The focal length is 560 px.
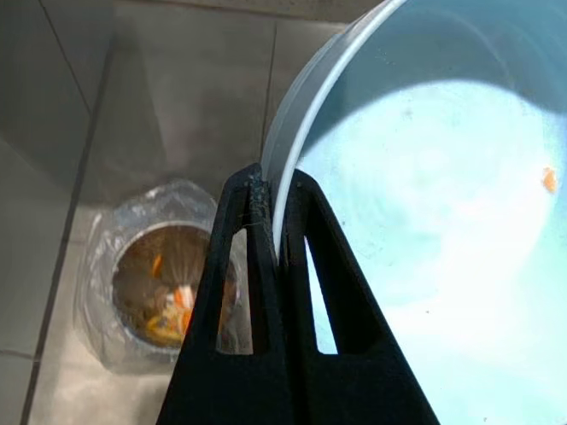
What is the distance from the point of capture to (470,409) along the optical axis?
0.159 meters

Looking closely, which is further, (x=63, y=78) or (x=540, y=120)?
(x=63, y=78)

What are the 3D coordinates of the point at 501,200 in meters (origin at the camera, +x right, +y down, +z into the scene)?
(0.068, -0.004, 0.184)

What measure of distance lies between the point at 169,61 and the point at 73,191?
0.395 meters

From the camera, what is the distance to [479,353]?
0.173 m

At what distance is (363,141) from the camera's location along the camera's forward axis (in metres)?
0.177

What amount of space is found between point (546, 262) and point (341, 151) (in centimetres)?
7.1

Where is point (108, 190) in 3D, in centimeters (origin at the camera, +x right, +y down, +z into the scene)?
(-36.5, -4.4, 112.0)

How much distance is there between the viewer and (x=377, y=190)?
181 mm

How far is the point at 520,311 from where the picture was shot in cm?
17.7

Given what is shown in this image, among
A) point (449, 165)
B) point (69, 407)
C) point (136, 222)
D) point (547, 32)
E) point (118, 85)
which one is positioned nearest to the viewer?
point (547, 32)

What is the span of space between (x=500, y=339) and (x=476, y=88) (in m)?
0.076

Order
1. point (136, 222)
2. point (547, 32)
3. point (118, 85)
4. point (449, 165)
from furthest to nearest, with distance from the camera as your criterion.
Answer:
1. point (118, 85)
2. point (136, 222)
3. point (449, 165)
4. point (547, 32)

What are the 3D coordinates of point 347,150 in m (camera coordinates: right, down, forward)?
(0.019, -0.019, 0.176)

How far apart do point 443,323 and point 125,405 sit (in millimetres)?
956

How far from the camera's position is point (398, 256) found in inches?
7.34

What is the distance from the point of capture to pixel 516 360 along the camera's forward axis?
0.551 ft

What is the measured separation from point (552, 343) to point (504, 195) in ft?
0.152

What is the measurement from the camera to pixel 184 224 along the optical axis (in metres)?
0.829

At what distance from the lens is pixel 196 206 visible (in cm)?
84.3

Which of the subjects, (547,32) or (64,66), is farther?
(64,66)

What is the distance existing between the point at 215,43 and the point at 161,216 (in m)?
0.574
